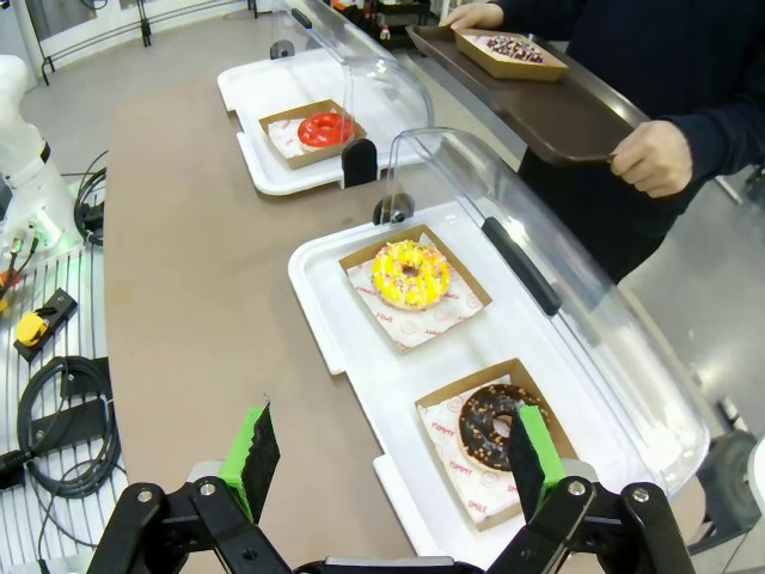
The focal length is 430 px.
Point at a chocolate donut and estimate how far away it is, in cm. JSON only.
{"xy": [495, 401], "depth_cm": 42.1}
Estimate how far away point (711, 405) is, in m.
1.417
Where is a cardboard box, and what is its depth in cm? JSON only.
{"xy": [503, 68], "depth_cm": 54.0}
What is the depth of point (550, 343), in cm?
49.4
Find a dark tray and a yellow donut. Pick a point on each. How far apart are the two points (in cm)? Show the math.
Dark tray: pixel (571, 120), depth ≈ 50.9 cm
Yellow donut: pixel (410, 272), depth ≈ 51.0 cm
Offset across the image ≈ 30.2 cm
Depth offset = 51.0 − 50.9 = 0.1 cm
Total distance = √(offset across the image² + depth offset²) = √(30.2² + 0.1²) = 30.2 cm
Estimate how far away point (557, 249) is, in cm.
33.4
